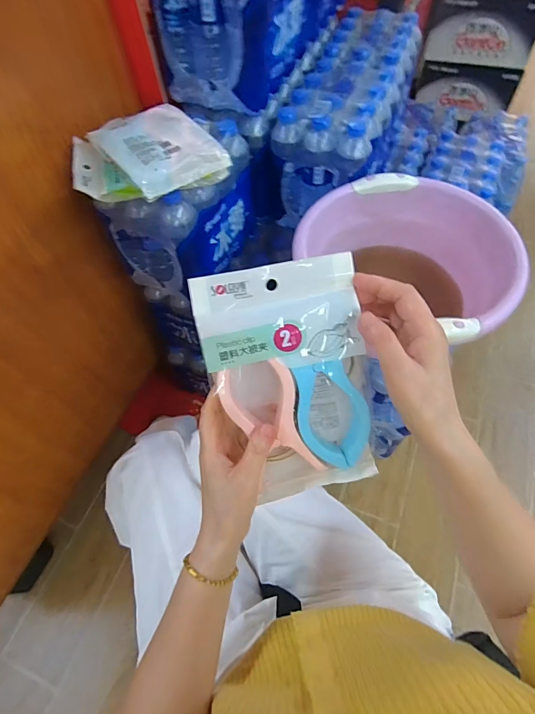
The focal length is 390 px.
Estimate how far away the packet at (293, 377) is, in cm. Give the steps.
Opposite edges: (269, 264), (307, 489)
Real size ≈ 20.4 cm
Size in the image = √((307 − 269)² + (489 − 264)²) = 228 px
Distance = focal length × real size ÷ size in the image = 390 × 20.4 ÷ 228 = 34.9 cm
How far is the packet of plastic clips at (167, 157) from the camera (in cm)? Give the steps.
Opposite edges: (87, 134), (231, 164)
Real size ≈ 21.3 cm
Size in the image = √((231 − 87)² + (164 − 134)²) = 147 px
Distance = focal length × real size ÷ size in the image = 390 × 21.3 ÷ 147 = 56.5 cm
